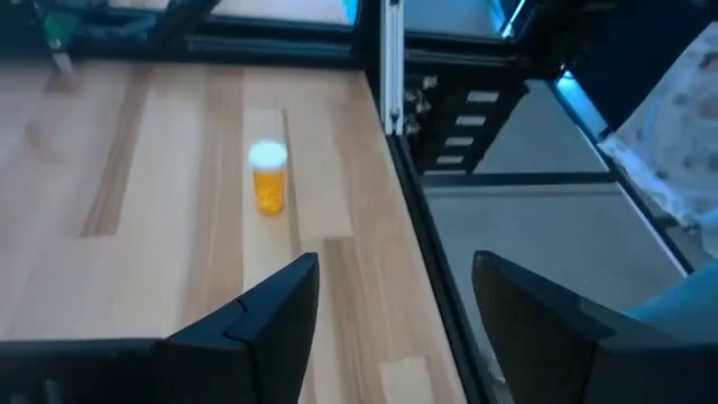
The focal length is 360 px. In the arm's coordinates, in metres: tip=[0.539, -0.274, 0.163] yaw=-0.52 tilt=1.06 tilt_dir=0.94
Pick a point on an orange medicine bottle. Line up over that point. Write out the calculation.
Orange medicine bottle: pixel (267, 150)
Spot straight below the gripper: (330, 394)
Offset right in the picture ≈ -0.062 m
Offset up in the picture ≈ 0.142 m
Picture right, in the arm's axes = (cos(yaw), sin(yaw)) = (cos(-0.52), sin(-0.52)) = (0.868, -0.497)
Picture up, in the arm's axes = (-sin(yaw), cos(yaw)) = (0.497, 0.868)
Move = offset right × picture right + offset up × picture up = -0.062 × (0.868, -0.497) + 0.142 × (0.497, 0.868) = (0.017, 0.154) m
Target = tip + move = (0.539, -0.274) + (0.017, 0.154) = (0.556, -0.120) m
Length of the move = √(0.017² + 0.154²) = 0.155 m
Lined up already (within 0.02 m)? 0.155 ≥ 0.02, so no
